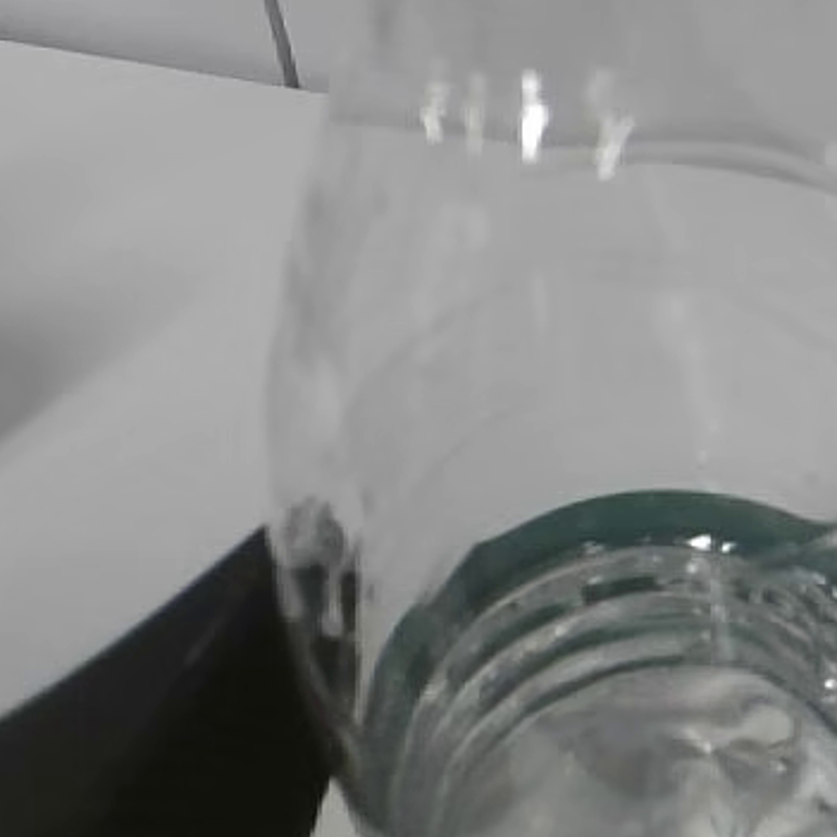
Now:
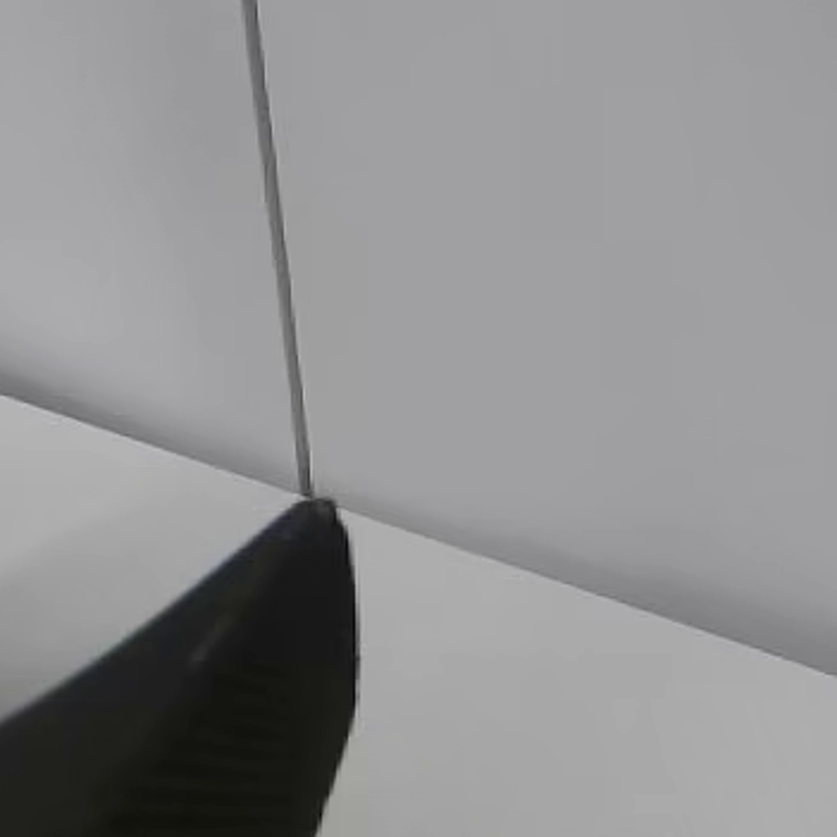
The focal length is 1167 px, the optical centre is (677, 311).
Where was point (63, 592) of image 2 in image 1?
[18, 183]
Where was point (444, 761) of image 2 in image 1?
[455, 294]
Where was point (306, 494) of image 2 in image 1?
[296, 97]
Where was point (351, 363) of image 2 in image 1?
out of view
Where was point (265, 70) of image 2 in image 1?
out of view
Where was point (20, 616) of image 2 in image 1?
out of view
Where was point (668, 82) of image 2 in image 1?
out of view
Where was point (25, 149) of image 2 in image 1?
out of view
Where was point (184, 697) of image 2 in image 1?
on the gripper
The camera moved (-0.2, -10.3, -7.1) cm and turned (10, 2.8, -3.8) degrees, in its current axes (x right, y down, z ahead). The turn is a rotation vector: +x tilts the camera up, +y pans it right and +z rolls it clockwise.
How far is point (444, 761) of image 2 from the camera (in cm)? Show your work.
Match in image 1: (455, 294)
Lens distortion: small
With the camera's turn undone = (455, 294) rotated by (-10, -2.8, 3.8) degrees = (387, 483)
Shift in y = 483 - 761 = -278 px
Pixels from centre = 483 - 311 = 172 px
Depth = (focal length * move down - pixels from centre * move ahead) / shift = (1167 * (-10.3) - 172 * (-7.1)) / (-278) = (-12020.1 - (-1221.2)) / (-278) = -10798.9 / (-278) = 38.8 cm
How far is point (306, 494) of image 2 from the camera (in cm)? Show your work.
Match in image 1: (296, 97)
Lens distortion: small
With the camera's turn undone = (296, 97) rotated by (-10, -2.8, 3.8) degrees = (248, 275)
Shift in y = 275 - 494 = -219 px
Pixels from centre = 275 - 311 = -36 px
Depth = (focal length * move down - pixels from centre * move ahead) / shift = (1167 * (-10.3) - (-36) * (-7.1)) / (-219) = (-12020.1 - 255.6) / (-219) = -12275.7 / (-219) = 56.1 cm
